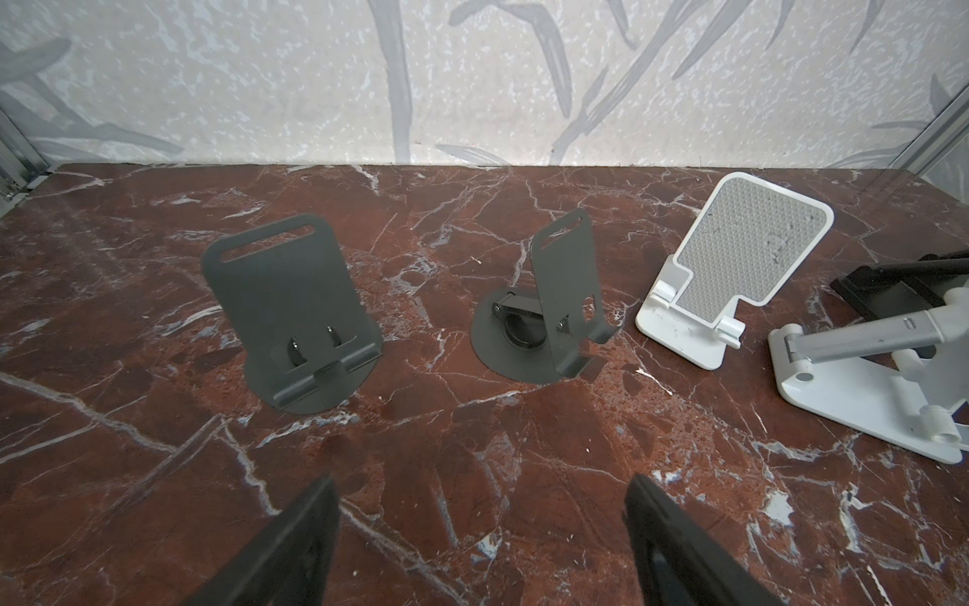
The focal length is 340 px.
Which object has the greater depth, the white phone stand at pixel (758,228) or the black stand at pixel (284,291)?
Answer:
The white phone stand.
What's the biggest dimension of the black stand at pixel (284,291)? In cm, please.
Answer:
10.9 cm.
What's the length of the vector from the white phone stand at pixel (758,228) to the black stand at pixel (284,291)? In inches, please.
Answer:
11.3 in.
